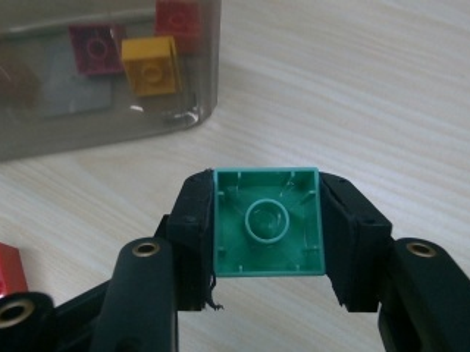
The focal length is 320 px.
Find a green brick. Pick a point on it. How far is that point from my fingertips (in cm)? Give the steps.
Where the fingertips would meet: pixel (262, 194), depth ≈ 11.2 cm
Green brick: pixel (268, 222), depth ≈ 9.4 cm
Forward = object depth - fingertip depth = 9.4 - 11.2 = -1.8 cm
Right of the fingertips ≈ 0.0 cm
Down from the fingertips ≈ 0.7 cm
Distance = √(forward² + right² + down²) = √((-1.8)² + 0.0² + 0.7²) = 1.9 cm
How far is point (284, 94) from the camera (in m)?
0.231
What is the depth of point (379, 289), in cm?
7.4
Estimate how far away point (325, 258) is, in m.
0.088
